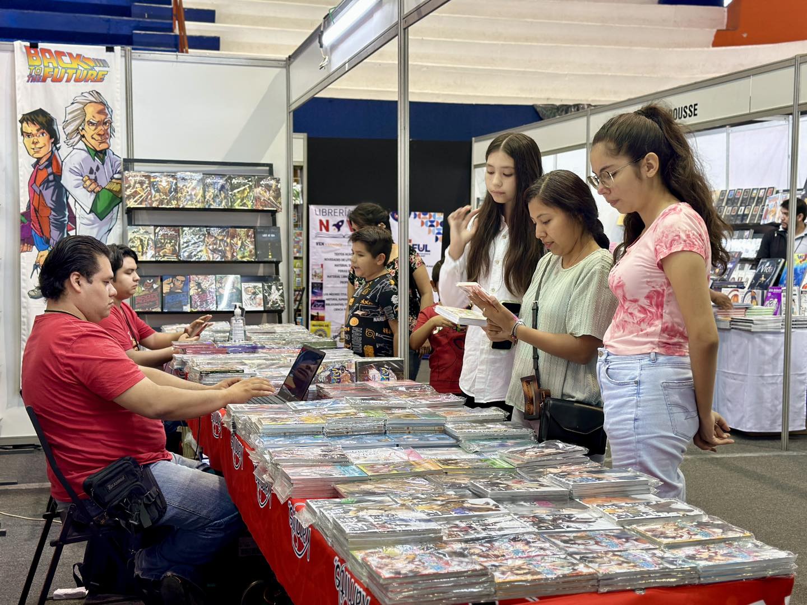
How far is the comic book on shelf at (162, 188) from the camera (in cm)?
589.5
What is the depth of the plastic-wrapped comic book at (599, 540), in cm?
143.9
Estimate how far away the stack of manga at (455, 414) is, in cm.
242.8
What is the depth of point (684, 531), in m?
1.486
